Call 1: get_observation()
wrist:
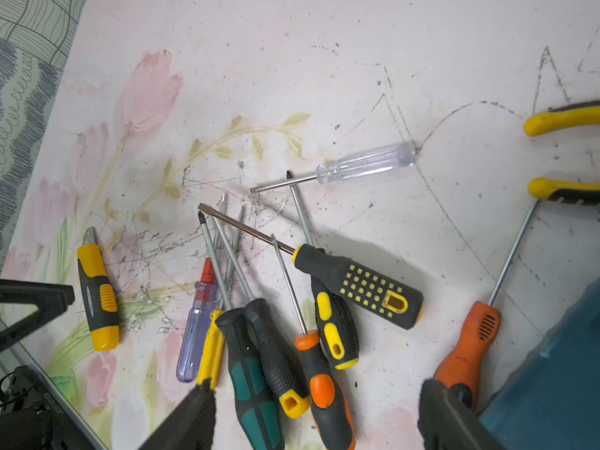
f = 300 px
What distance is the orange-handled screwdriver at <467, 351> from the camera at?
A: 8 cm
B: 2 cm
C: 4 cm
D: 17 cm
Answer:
D
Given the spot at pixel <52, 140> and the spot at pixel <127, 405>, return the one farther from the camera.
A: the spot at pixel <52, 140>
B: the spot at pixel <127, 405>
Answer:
A
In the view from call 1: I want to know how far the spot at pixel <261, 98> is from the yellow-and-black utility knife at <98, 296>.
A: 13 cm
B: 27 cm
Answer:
B
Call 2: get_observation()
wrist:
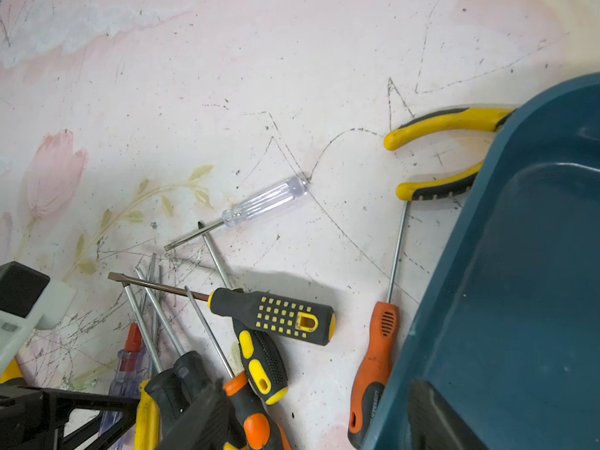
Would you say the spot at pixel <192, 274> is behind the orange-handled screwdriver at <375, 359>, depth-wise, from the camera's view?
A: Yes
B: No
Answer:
A
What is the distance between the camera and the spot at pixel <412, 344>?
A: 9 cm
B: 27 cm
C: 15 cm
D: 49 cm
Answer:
C
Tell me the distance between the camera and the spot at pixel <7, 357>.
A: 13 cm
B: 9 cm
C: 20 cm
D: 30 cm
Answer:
C
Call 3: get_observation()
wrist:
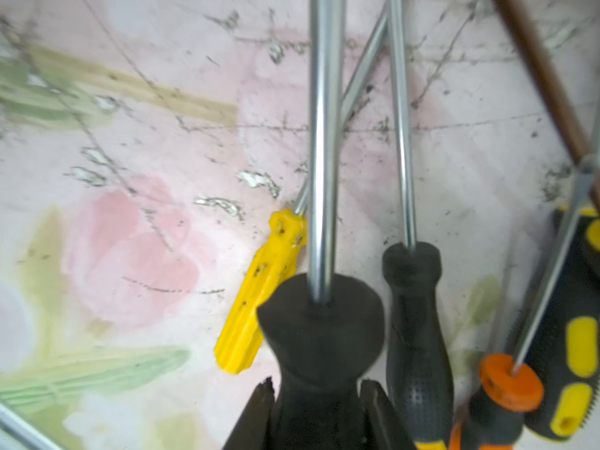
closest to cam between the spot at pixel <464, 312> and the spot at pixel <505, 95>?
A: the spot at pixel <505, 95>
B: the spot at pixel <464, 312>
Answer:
A
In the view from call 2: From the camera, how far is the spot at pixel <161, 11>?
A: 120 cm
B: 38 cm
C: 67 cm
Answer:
B
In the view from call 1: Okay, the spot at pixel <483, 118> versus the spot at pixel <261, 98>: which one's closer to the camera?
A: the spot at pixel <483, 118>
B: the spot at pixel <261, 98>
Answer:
A
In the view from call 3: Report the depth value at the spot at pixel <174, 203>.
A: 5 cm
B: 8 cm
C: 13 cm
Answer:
C
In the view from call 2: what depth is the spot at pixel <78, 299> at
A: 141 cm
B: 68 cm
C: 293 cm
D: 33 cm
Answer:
D
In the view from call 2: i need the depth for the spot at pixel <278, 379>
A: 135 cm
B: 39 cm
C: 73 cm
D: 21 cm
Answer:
D
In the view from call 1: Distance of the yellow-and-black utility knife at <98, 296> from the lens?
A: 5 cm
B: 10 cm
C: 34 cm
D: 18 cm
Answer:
C
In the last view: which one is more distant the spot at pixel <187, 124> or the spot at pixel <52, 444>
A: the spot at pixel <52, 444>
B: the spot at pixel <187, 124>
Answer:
A
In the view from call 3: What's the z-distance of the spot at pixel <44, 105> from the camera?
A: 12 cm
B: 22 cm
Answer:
A
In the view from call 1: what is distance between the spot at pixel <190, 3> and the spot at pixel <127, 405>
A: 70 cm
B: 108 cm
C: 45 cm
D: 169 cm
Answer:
C
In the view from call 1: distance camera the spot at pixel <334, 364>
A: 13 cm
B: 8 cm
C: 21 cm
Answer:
C
